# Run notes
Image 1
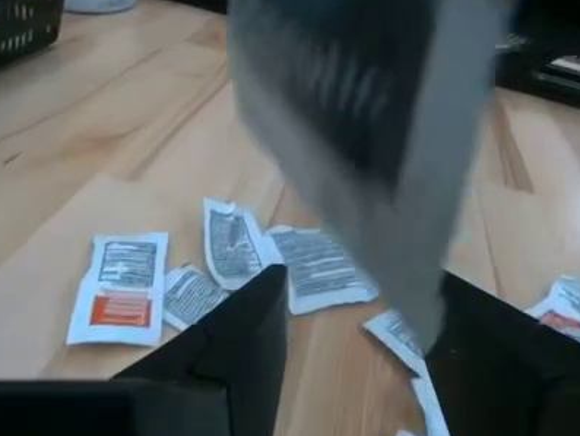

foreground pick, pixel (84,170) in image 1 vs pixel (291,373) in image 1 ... Pixel (291,373) in image 1.
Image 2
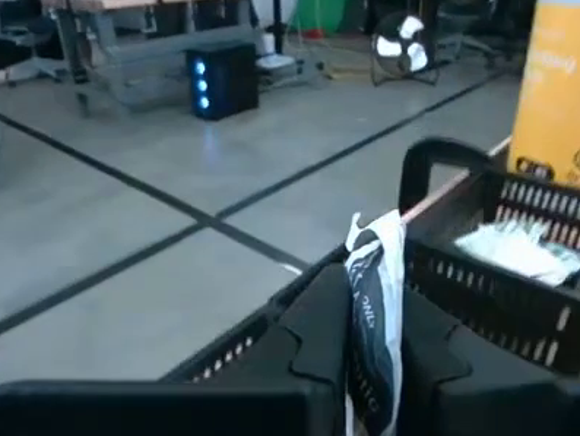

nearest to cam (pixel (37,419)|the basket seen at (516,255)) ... Pixel (37,419).
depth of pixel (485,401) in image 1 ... 73mm.
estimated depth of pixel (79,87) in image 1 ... 331mm.
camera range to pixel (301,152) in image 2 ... 2866mm.
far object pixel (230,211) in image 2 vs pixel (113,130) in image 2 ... Pixel (113,130) in image 2.
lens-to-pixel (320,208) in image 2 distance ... 2241mm.
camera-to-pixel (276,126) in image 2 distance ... 3294mm.
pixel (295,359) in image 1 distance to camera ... 188mm.
